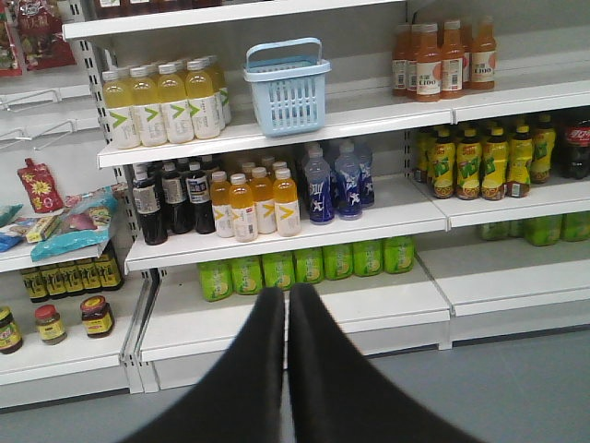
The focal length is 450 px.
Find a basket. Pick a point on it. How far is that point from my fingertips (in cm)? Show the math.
Where the fingertips would meet: at (284, 317), depth ≈ 12.0 cm
Basket: at (288, 90), depth ≈ 104.2 cm
Forward = object depth − fingertip depth = 104.2 − 12.0 = 92.2 cm
Right of the fingertips ≈ 1.0 cm
Down from the fingertips ≈ -28.9 cm
Distance = √(forward² + right² + down²) = √(92.2² + 1.0² + (-28.9)²) = 96.6 cm
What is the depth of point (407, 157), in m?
1.558
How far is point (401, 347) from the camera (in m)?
1.306
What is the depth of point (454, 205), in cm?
124.0
